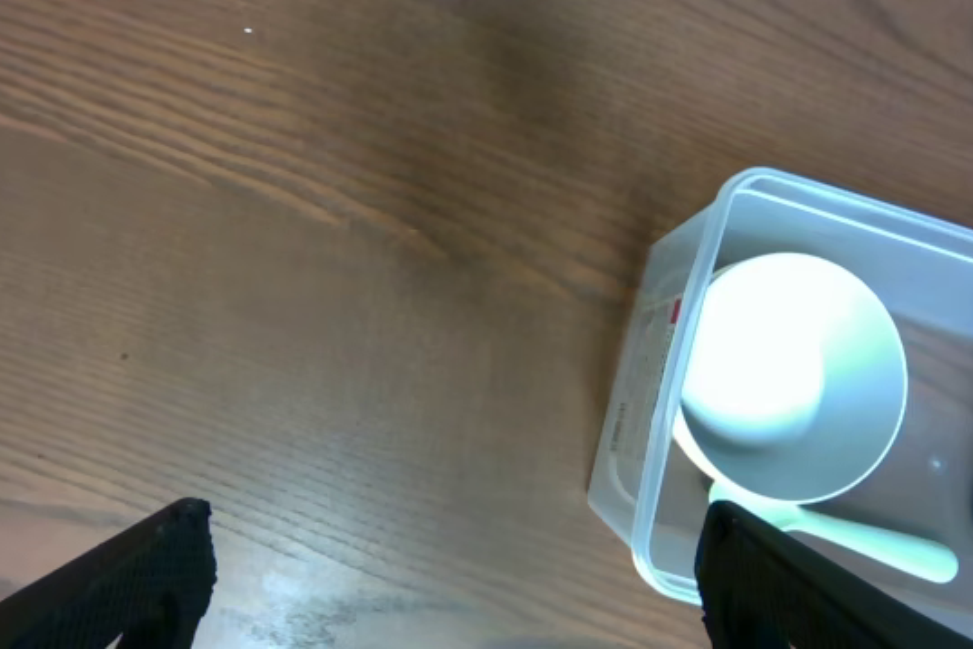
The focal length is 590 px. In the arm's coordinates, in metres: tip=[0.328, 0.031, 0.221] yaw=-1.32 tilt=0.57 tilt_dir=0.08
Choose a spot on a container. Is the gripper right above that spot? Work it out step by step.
Container: at (939, 270)
Where the gripper would land: (400, 427)
Offset right in the image ≈ 0.260 m
Offset up in the image ≈ 0.082 m
Image right, in the arm's axes = (cos(yaw), sin(yaw)) = (cos(-1.32), sin(-1.32)) = (0.248, -0.969)
Image up, in the arm's axes = (-sin(yaw), cos(yaw)) = (0.969, 0.248)
Move = offset right × image right + offset up × image up = 0.260 × (0.248, -0.969) + 0.082 × (0.969, 0.248) = (0.144, -0.232) m
Target = tip + move = (0.328, 0.031) + (0.144, -0.232) = (0.472, -0.201) m
Length of the move = √(0.144² + (-0.232)²) = 0.273 m
Lined up (within 0.02 m)? 0.273 ≥ 0.02, so no
